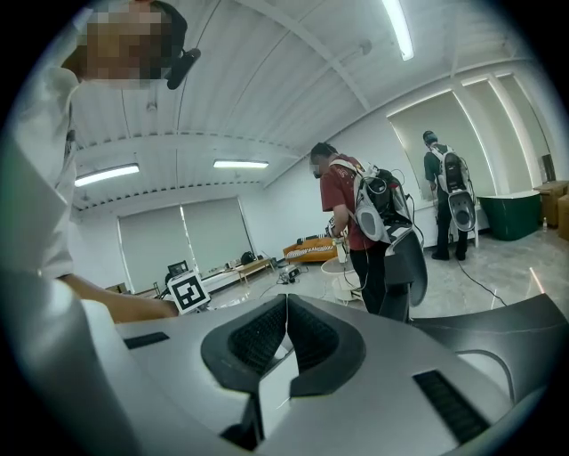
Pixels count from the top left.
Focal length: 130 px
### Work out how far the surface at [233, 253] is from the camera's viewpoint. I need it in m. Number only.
3.99

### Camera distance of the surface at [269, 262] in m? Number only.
3.74

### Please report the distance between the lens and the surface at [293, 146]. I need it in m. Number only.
3.02

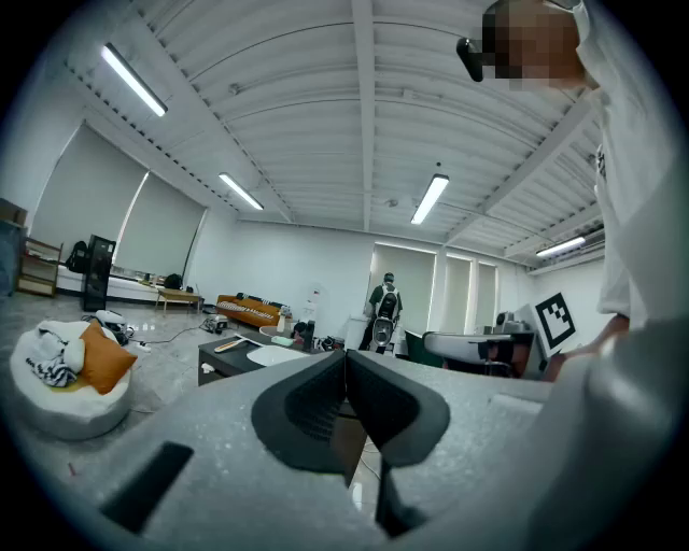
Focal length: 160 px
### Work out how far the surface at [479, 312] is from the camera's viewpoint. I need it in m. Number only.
3.44

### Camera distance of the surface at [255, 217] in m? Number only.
4.24

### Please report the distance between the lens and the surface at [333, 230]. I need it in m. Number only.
4.08

